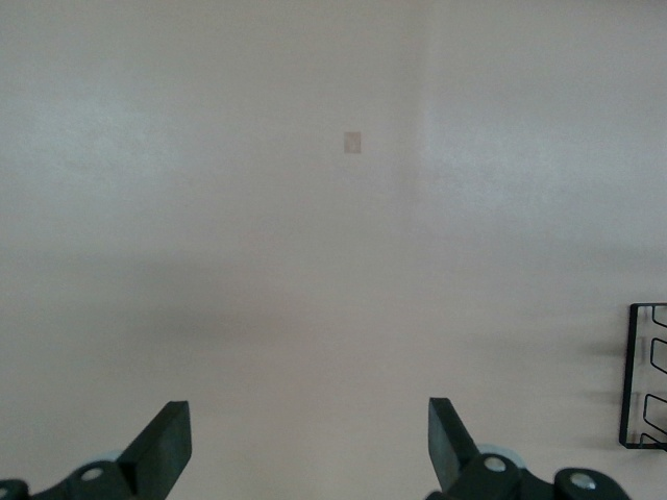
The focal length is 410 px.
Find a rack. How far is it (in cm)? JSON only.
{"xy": [644, 408], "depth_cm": 61.5}
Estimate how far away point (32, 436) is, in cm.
61.0
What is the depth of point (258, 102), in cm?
55.8
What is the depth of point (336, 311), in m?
0.59
